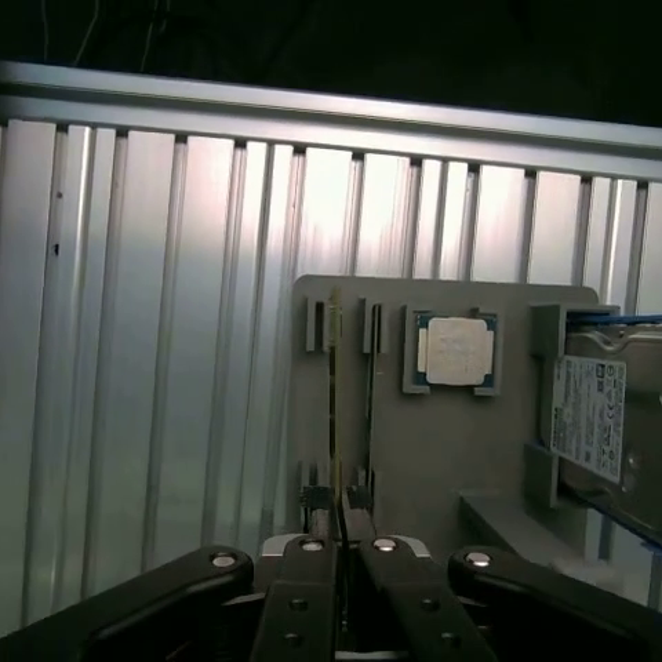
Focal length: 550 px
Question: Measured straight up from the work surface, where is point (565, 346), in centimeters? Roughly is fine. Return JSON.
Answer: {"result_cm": 4}

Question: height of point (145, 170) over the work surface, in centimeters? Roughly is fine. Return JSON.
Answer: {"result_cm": 0}

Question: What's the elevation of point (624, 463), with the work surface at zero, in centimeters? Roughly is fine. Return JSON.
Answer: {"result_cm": 10}

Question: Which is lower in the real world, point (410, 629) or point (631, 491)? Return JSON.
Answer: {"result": "point (631, 491)"}

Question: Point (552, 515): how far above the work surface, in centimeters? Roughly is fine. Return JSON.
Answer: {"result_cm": 0}

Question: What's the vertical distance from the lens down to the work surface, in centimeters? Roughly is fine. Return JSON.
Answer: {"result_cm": 37}

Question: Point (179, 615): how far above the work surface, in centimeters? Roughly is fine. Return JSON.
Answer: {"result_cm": 28}

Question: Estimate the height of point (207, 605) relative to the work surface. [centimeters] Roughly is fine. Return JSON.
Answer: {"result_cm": 27}

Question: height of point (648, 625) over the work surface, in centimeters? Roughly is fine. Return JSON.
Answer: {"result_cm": 29}

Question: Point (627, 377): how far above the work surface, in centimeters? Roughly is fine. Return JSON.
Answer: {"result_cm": 10}

